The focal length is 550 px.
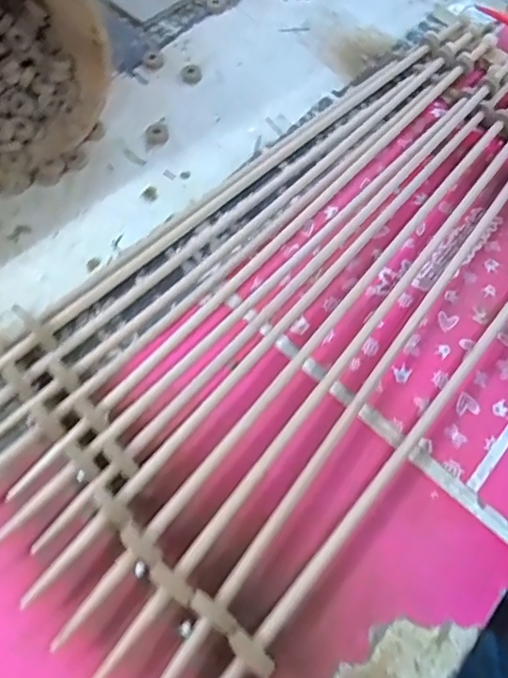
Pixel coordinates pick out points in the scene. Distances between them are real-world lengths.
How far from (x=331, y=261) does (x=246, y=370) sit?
0.14 metres

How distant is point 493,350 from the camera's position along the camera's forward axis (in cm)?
48.9

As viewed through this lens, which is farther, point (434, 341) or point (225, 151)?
point (225, 151)

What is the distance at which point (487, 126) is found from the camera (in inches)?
22.98

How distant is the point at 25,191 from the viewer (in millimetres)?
600

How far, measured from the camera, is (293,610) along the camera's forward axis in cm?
42.5

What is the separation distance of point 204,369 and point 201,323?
0.149 ft

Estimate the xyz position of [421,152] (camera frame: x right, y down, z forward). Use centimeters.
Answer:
(19.0, -21.2, 58.3)

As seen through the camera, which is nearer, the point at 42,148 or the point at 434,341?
the point at 434,341

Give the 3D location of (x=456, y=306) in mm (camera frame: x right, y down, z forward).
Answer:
(196, -32, 510)

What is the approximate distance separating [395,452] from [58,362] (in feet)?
0.97

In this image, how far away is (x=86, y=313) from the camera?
534 mm

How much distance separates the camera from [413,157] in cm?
58.3

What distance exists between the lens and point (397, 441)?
1.536ft

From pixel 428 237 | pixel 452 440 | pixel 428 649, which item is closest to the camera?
pixel 428 649

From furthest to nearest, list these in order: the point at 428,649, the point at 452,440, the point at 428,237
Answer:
the point at 428,237 → the point at 452,440 → the point at 428,649

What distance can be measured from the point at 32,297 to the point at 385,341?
341mm

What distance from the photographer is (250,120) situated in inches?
24.71

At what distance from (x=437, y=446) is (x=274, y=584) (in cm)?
16.6

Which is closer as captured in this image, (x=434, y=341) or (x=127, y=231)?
(x=434, y=341)

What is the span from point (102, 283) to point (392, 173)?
0.33 metres

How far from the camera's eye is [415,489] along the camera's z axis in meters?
0.45

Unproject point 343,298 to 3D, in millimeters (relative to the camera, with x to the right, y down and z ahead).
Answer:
(87, -40, 520)
